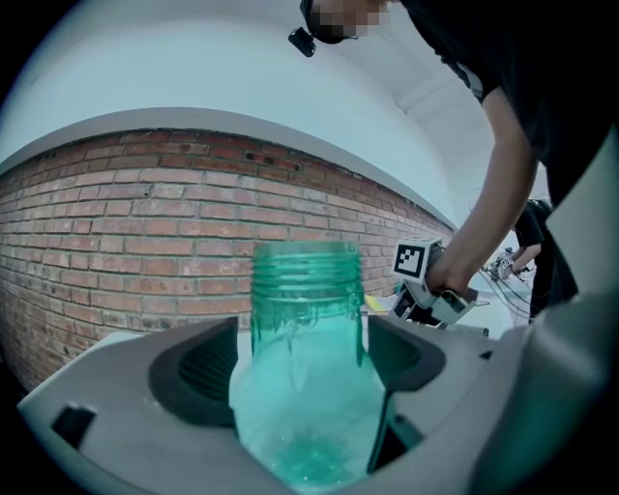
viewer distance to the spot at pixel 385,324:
8 centimeters
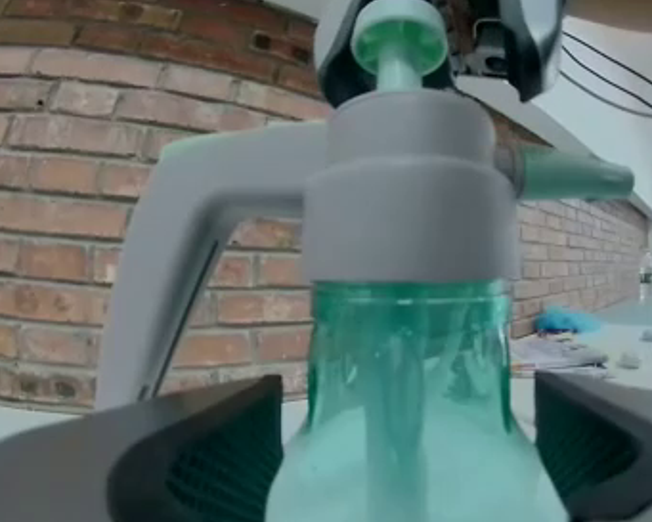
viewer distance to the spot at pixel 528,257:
74 centimeters
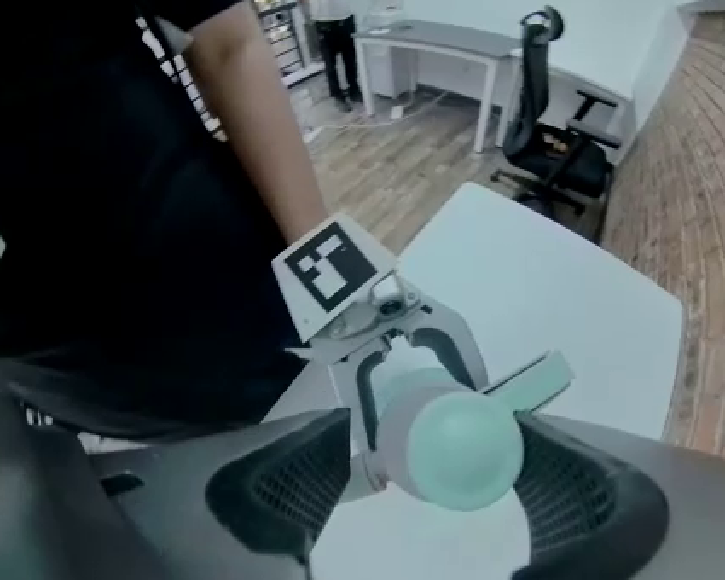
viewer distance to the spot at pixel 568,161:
83 centimeters
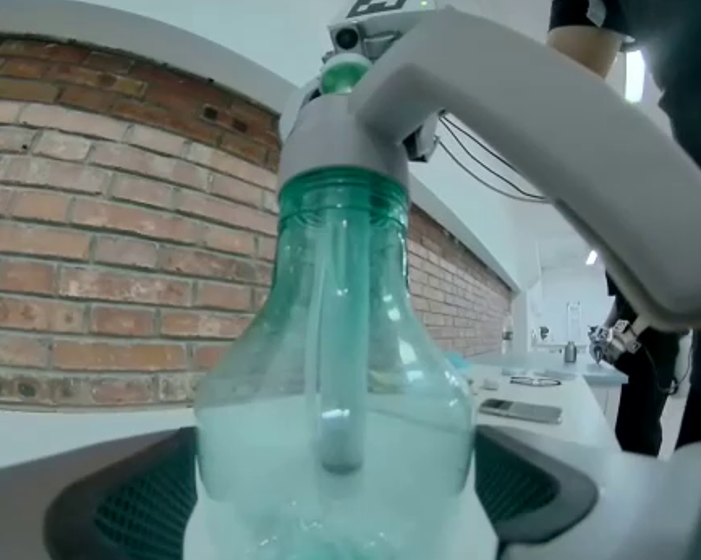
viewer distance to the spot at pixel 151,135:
37 centimeters
